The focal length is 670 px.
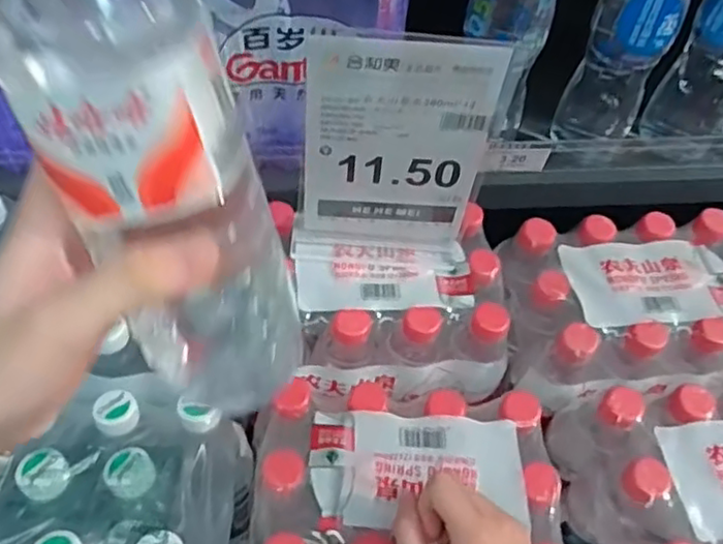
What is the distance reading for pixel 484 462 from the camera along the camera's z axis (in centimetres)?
50.5

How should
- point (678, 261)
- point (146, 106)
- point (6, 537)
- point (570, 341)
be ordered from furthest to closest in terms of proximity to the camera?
1. point (678, 261)
2. point (570, 341)
3. point (6, 537)
4. point (146, 106)

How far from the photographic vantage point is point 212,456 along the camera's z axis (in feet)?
1.608

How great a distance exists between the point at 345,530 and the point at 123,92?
1.206 feet

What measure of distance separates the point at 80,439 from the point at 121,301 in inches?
12.22

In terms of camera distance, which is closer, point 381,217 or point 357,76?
point 357,76

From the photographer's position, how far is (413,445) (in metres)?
0.511

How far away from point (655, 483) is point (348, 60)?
37.7cm

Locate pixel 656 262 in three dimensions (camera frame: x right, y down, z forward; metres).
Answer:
(0.277, -0.009, 0.633)

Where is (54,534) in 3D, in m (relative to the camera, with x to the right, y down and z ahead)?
(-0.196, 0.167, 0.421)

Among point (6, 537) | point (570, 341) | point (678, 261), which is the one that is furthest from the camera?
point (678, 261)

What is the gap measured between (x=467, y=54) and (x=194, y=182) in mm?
298

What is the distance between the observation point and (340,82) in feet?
1.544

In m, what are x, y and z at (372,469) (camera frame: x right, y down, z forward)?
(0.008, 0.145, 0.494)

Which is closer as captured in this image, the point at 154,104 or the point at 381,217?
the point at 154,104

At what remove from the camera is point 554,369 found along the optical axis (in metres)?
0.613

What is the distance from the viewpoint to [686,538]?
483mm

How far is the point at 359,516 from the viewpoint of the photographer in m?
0.472

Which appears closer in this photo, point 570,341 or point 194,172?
point 194,172

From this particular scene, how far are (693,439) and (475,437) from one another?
0.170 meters

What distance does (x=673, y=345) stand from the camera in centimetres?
59.6

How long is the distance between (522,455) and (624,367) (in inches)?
6.23

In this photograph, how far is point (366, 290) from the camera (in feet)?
1.933
